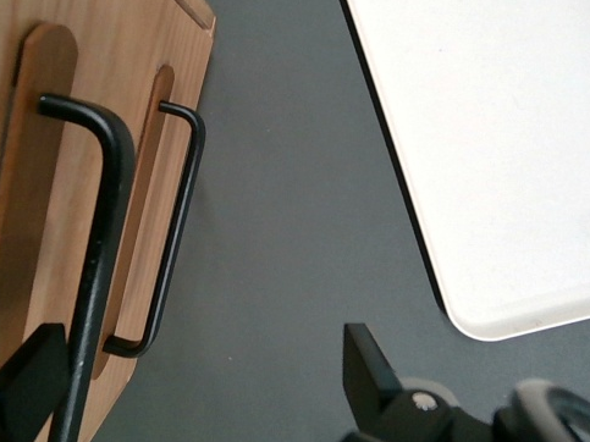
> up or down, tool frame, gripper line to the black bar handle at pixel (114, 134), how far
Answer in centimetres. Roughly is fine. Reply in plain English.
Moving 7 cm up aligns it.
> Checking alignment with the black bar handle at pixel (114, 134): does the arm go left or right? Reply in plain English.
My answer: left.
